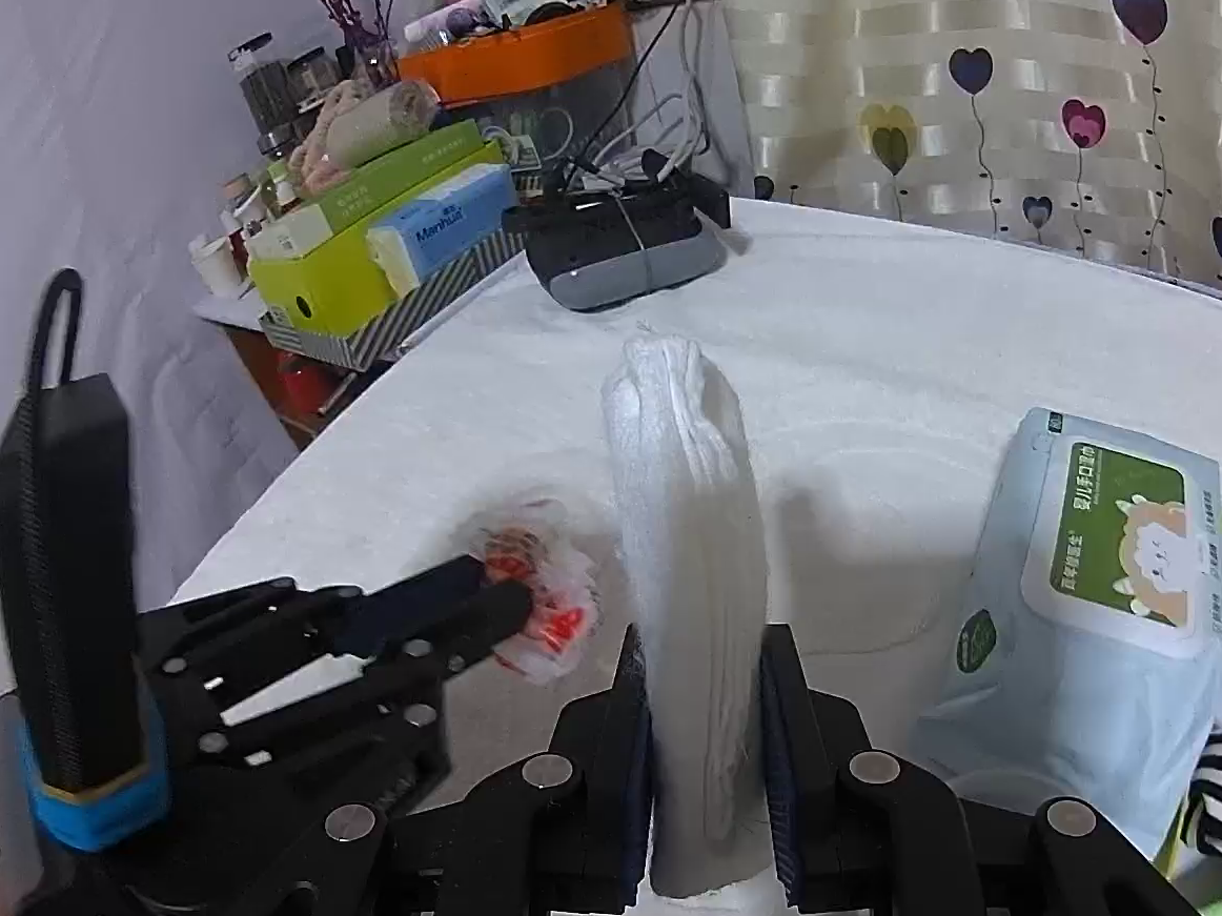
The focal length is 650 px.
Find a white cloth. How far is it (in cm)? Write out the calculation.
Pixel: (690, 520)
Endpoints: (635, 619), (766, 606)
Apparent span = √((766 − 635)² + (619 − 606)²) = 132 px
Actual span ≈ 2.2 cm
Distance = focal length × actual span / apparent span = 650 × 2.2 / 132 = 10.8 cm
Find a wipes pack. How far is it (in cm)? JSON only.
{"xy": [1086, 662], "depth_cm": 15.4}
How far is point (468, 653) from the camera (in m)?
0.168
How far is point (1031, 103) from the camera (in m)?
0.473
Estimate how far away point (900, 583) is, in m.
0.258
